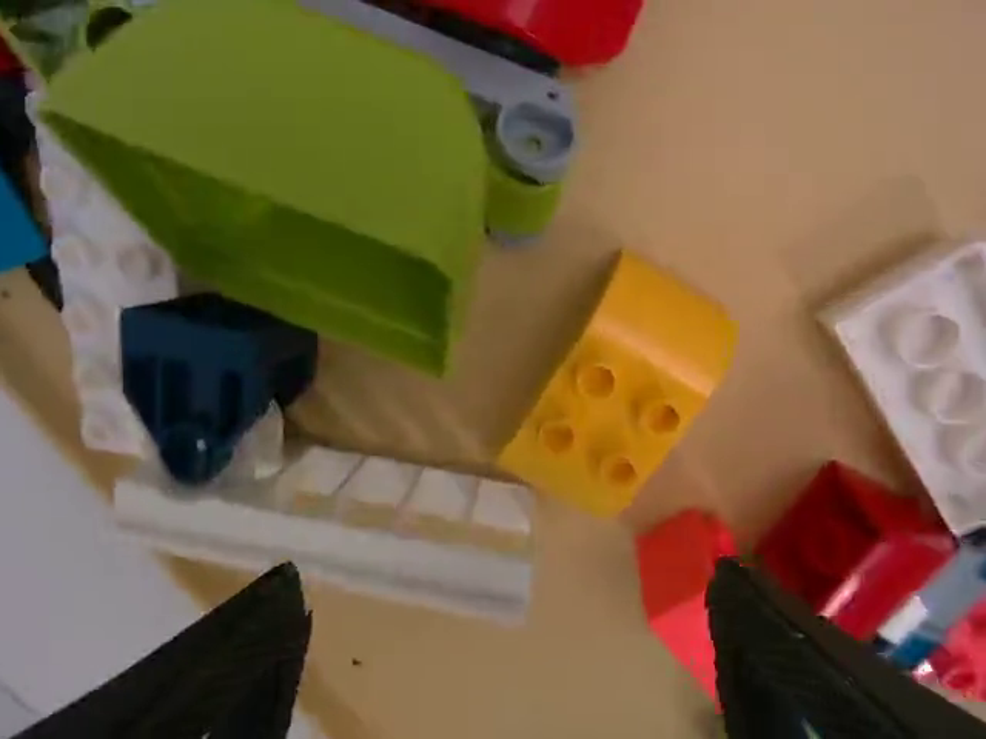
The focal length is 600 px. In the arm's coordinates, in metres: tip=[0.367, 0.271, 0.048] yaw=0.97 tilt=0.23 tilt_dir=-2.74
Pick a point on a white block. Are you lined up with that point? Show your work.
White block: at (333, 531)
Where the gripper would land: (548, 456)
Offset right in the image ≈ -0.045 m
Offset up in the image ≈ -0.011 m
Image right, in the arm's axes = (cos(yaw), sin(yaw)) = (cos(0.97), sin(0.97)) = (0.565, 0.825)
Image up, in the arm's axes = (-sin(yaw), cos(yaw)) = (-0.825, 0.565)
Move = offset right · image right + offset up · image up = -0.045 · (0.565, 0.825) + (-0.011) · (-0.825, 0.565) = (-0.016, -0.043) m
Goal = tip + move = (0.367, 0.271) + (-0.016, -0.043) = (0.351, 0.228) m
Distance to move = √((-0.016)² + (-0.043)²) = 0.046 m
Lined up (within 0.02 m)? 0.046 ≥ 0.02, so no
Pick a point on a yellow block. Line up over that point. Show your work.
Yellow block: at (623, 385)
Where the gripper would land: (548, 456)
Offset right in the image ≈ 0.016 m
Offset up in the image ≈ 0.019 m
Image right, in the arm's axes = (cos(yaw), sin(yaw)) = (cos(0.97), sin(0.97)) = (0.565, 0.825)
Image up, in the arm's axes = (-sin(yaw), cos(yaw)) = (-0.825, 0.565)
Move = offset right · image right + offset up · image up = 0.016 · (0.565, 0.825) + 0.019 · (-0.825, 0.565) = (-0.007, 0.024) m
Goal = tip + move = (0.367, 0.271) + (-0.007, 0.024) = (0.360, 0.295) m
Distance to move = √((-0.007)² + 0.024²) = 0.025 m
Lined up to begin with (within 0.02 m)? 0.025 ≥ 0.02, so no
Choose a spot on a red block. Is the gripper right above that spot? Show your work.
Red block: at (678, 579)
Where the gripper would land: (548, 456)
Offset right in the image ≈ 0.032 m
Offset up in the image ≈ -0.031 m
Image right, in the arm's axes = (cos(yaw), sin(yaw)) = (cos(0.97), sin(0.97)) = (0.565, 0.825)
Image up, in the arm's axes = (-sin(yaw), cos(yaw)) = (-0.825, 0.565)
Move = offset right · image right + offset up · image up = 0.032 · (0.565, 0.825) + (-0.031) · (-0.825, 0.565) = (0.044, 0.009) m
Goal = tip + move = (0.367, 0.271) + (0.044, 0.009) = (0.411, 0.280) m
Distance to move = √(0.044² + 0.009²) = 0.045 m
Lined up (within 0.02 m)? 0.045 ≥ 0.02, so no
